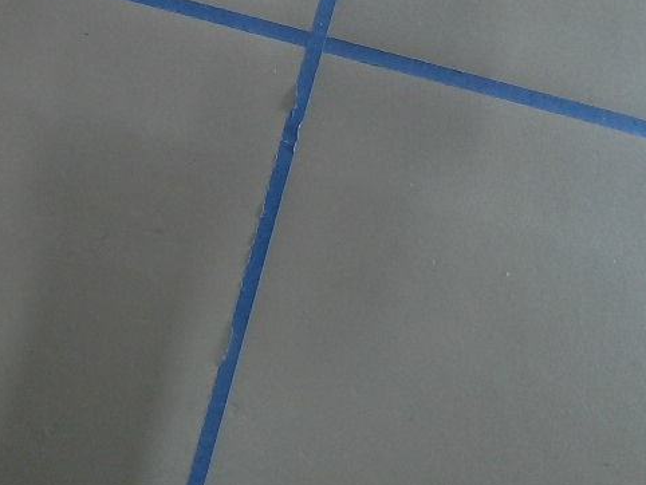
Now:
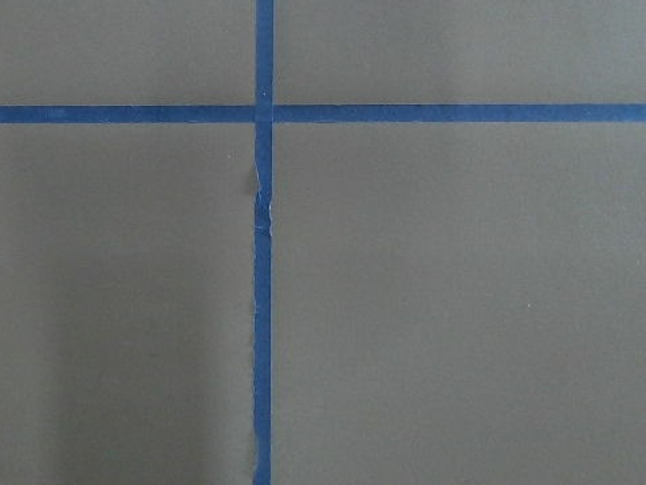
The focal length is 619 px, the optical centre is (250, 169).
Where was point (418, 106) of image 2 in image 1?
[455, 71]
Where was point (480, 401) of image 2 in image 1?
[443, 349]
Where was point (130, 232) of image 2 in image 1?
[167, 115]
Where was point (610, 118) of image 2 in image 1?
[621, 127]
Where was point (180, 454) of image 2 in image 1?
[158, 328]
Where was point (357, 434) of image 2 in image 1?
[324, 350]
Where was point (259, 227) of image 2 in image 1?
[285, 141]
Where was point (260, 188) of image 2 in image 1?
[295, 106]
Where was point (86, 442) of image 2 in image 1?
[74, 295]
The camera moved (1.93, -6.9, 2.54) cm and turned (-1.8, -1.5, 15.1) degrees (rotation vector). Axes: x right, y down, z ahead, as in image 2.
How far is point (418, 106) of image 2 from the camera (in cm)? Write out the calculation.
In image 1: (455, 71)
Lens distortion: small
With the camera's turn undone = (455, 71) rotated by (1.8, 1.5, -15.1) degrees = (439, -3)
Parallax in y = -3 − 106 = -109 px
Pixels from centre = -3 − 169 = -172 px
Depth = (focal length × move down − pixels from centre × move ahead) / parallax = (619 × (-6.9) − (-172) × 2.54) / (-109) = (-4271.1 − (-436.88)) / (-109) = -3834.22 / (-109) = 35.2 cm
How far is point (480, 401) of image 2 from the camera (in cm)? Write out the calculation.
In image 1: (443, 349)
Lens distortion: small
With the camera's turn undone = (443, 349) rotated by (1.8, 1.5, -15.1) degrees = (497, 271)
Parallax in y = 271 − 401 = -130 px
Pixels from centre = 271 − 169 = 102 px
Depth = (focal length × move down − pixels from centre × move ahead) / parallax = (619 × (-6.9) − 102 × 2.54) / (-130) = (-4271.1 − 259.08) / (-130) = -4530.18 / (-130) = 34.8 cm
